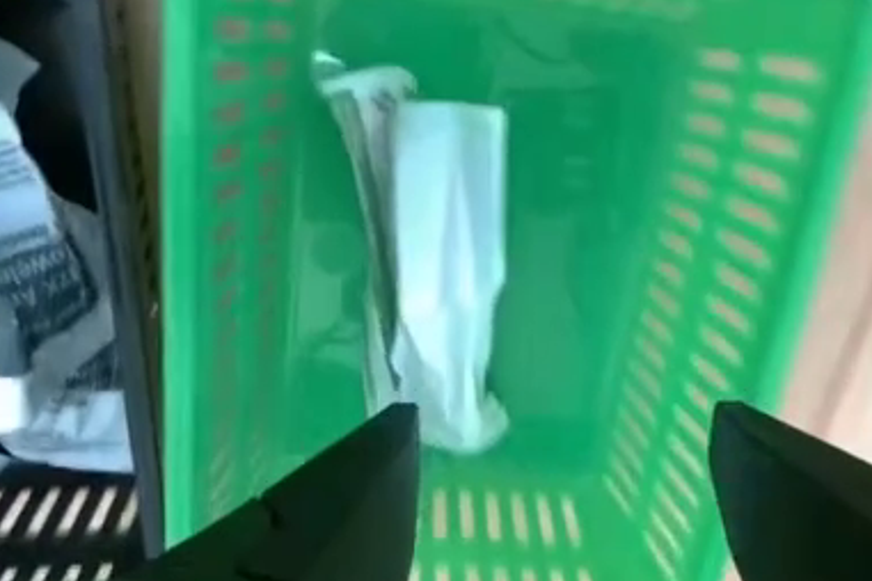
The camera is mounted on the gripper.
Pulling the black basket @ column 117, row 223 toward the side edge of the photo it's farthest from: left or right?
Right.

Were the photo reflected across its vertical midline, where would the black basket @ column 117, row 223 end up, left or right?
Right.

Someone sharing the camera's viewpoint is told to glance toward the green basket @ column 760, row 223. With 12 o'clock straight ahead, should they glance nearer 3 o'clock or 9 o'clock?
3 o'clock.

